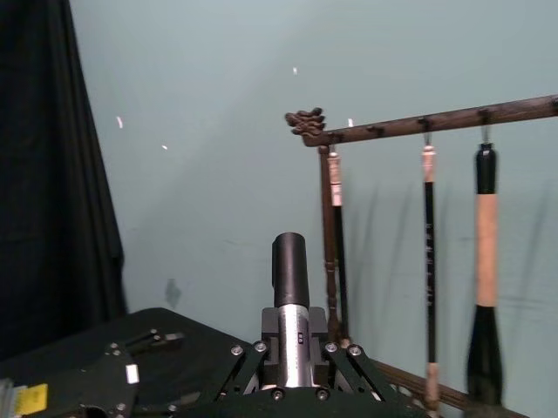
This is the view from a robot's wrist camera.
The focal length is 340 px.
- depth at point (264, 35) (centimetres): 50.8
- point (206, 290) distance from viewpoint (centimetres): 69.2
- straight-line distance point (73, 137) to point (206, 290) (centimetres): 52.1
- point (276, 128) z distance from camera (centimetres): 52.0
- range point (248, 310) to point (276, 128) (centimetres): 32.2
